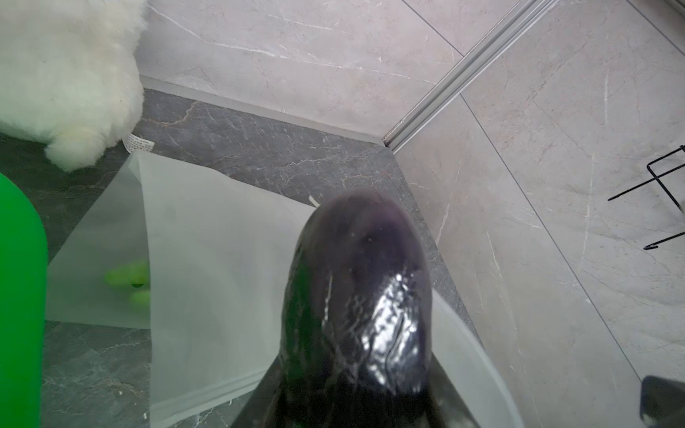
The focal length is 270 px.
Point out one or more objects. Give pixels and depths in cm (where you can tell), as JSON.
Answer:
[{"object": "green basket", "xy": [3, 313]}, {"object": "eggplant", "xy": [357, 313], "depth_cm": 6.6}]

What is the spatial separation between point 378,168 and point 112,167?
42.8 cm

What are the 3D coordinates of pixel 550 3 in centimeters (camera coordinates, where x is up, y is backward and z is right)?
(34.5, -44.5, 36.4)

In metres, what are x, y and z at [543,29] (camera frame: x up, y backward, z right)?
(0.310, -0.460, 0.363)

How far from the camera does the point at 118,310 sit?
0.217 metres

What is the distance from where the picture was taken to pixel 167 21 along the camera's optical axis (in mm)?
305

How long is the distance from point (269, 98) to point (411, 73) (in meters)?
0.274

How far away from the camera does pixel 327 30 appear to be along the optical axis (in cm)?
37.9

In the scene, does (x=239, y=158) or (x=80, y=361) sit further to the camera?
(x=239, y=158)

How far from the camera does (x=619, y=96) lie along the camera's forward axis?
0.394m

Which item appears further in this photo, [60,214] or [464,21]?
[464,21]

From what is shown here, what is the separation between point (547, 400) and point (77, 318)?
68.5 cm

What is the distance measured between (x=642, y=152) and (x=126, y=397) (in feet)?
2.182

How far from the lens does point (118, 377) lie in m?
0.201

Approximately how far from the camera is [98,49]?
19.6cm

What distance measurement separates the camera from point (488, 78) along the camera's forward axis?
533 mm

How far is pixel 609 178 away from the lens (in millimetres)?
408

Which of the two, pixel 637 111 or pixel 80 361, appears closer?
pixel 80 361
